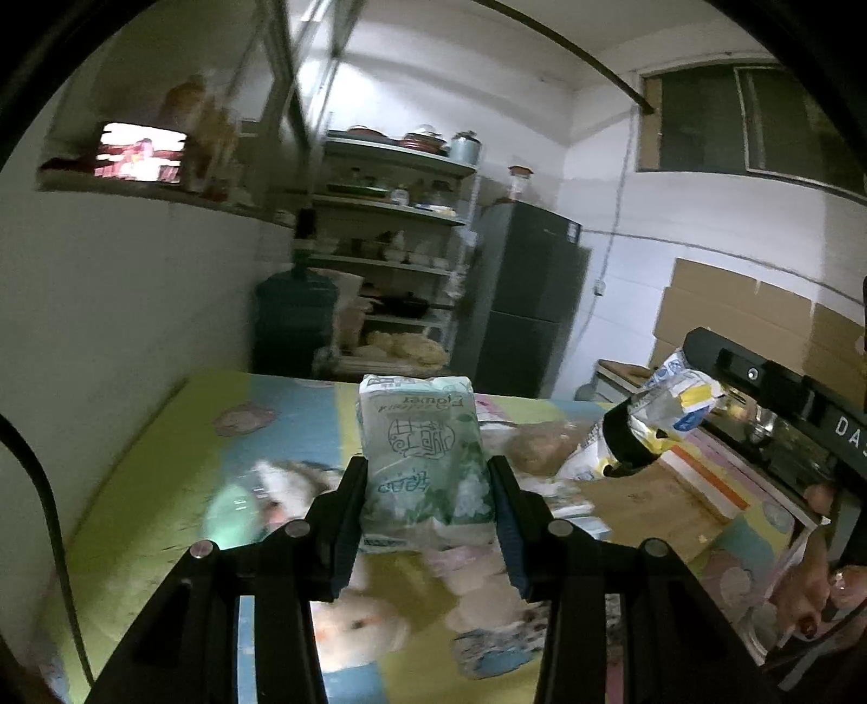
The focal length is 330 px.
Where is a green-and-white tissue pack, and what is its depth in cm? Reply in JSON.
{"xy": [428, 487], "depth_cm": 10.3}
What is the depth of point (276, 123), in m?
0.84
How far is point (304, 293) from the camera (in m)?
0.93
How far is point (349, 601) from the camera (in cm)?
14.3
